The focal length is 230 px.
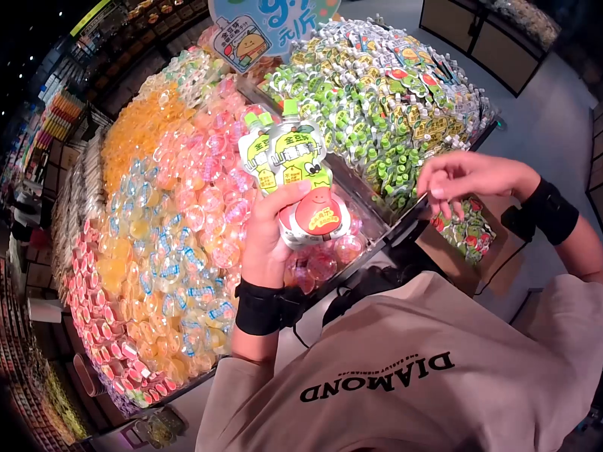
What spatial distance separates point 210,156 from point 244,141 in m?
0.41

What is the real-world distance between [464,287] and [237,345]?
0.71 metres

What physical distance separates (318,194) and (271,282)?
145 mm

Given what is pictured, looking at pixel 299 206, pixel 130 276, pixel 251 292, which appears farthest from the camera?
pixel 130 276

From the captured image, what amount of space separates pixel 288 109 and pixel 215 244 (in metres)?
0.42

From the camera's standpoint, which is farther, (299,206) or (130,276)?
(130,276)

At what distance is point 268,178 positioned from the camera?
0.26 meters

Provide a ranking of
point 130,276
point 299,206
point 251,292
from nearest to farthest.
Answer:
1. point 299,206
2. point 251,292
3. point 130,276

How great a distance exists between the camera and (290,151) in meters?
0.24

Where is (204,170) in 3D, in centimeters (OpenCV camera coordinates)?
(-27.6, -15.6, 60.7)

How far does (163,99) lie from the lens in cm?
81.8

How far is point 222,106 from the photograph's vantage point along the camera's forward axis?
65.3 centimetres

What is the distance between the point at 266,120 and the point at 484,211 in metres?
0.93

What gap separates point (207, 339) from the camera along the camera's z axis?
54.2 cm

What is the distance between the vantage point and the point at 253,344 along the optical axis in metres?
0.34

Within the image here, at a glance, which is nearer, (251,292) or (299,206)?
(299,206)

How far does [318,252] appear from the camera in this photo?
0.61m

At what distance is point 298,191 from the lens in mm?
249

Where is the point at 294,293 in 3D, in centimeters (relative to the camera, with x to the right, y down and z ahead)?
(-1.1, 9.6, 31.9)

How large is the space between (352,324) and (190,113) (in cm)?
91.8

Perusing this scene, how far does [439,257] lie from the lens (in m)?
0.68

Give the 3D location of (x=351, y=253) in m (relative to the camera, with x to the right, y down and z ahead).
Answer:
(0.133, 0.074, 0.604)
